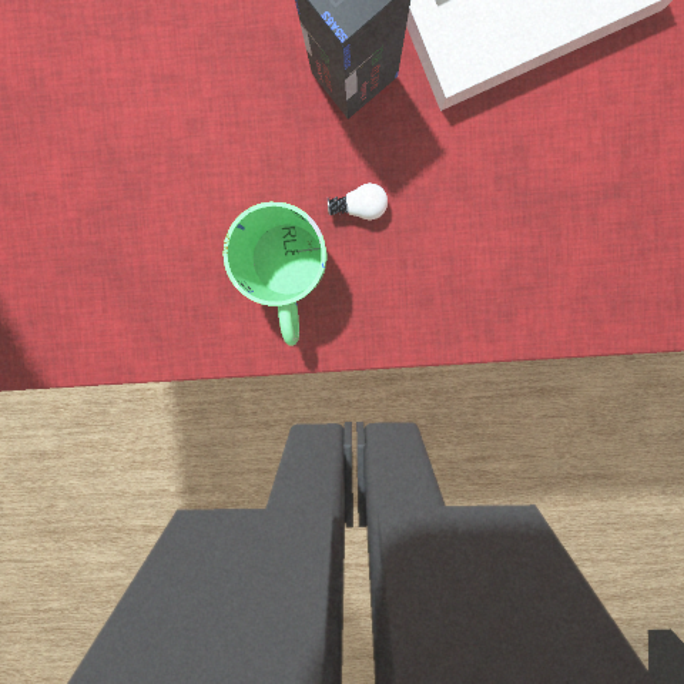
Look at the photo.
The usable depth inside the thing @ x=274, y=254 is 7.1 centimeters.
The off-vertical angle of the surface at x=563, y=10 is 90 deg.
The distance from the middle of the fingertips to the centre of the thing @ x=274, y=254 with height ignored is 9.2 centimeters.
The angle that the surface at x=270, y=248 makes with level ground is 0 deg.
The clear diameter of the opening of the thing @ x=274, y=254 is 7.1 centimeters.
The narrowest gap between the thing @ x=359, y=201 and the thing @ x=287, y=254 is 1.7 centimeters.
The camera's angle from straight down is 6 deg.
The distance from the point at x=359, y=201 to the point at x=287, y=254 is 8.0 centimeters.
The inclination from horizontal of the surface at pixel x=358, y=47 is 90 deg.
